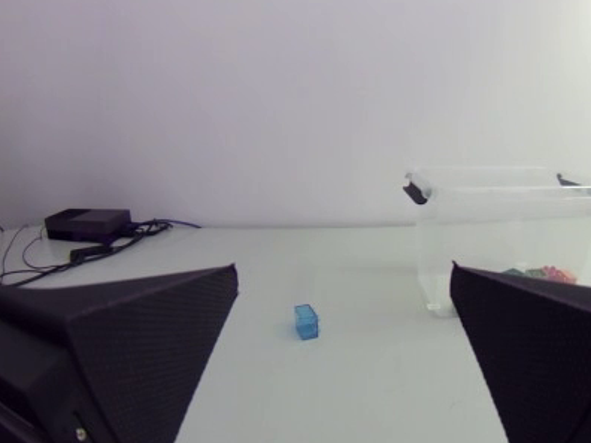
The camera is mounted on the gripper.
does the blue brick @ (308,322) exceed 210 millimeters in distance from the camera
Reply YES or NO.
YES

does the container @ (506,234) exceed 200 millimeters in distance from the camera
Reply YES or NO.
YES

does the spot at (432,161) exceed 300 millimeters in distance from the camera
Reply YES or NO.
YES

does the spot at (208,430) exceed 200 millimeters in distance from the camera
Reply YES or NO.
YES

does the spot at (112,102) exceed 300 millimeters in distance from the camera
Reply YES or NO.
YES

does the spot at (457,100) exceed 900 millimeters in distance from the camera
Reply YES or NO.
NO

